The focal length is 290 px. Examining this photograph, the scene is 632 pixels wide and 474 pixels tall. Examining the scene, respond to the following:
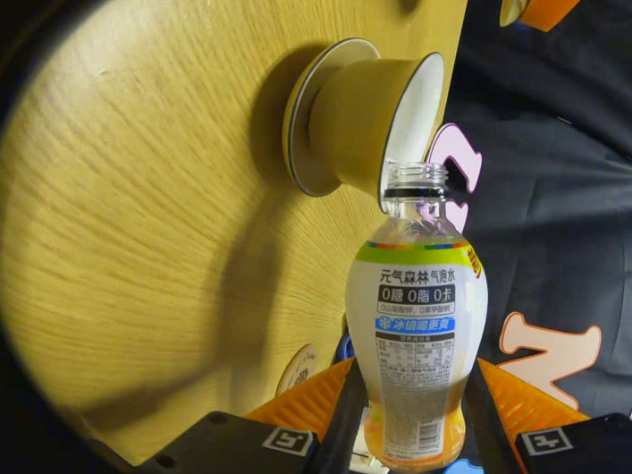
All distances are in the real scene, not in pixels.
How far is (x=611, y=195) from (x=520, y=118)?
19.91 inches

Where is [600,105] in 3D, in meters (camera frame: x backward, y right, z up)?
(-0.453, 0.810, 0.493)

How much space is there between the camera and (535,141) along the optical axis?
72.7cm

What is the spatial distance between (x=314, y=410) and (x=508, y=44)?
929mm

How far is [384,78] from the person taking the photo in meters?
0.092

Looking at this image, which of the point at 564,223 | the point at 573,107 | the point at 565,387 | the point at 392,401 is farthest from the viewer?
the point at 564,223

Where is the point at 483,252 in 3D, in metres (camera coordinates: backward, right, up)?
(-0.744, 0.493, -0.055)

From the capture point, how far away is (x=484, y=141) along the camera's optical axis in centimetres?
80.9

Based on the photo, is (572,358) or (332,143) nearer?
(332,143)

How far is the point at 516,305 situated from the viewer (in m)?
0.619

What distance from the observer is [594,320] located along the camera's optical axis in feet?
1.611

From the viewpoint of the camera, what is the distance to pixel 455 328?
0.309ft

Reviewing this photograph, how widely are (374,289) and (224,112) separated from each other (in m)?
0.093

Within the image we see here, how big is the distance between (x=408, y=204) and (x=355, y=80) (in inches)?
2.56

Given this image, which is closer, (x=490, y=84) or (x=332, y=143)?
(x=332, y=143)

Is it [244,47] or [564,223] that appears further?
[564,223]

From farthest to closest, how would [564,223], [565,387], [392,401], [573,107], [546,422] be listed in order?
[564,223] → [573,107] → [565,387] → [392,401] → [546,422]

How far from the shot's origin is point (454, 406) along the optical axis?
0.107 metres

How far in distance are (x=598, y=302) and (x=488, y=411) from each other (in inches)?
34.27

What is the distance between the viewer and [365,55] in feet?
0.382

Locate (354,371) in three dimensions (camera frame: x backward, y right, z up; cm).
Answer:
(-13.2, 1.4, -7.8)

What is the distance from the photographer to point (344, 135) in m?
0.105

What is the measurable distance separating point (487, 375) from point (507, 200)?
87.9 cm
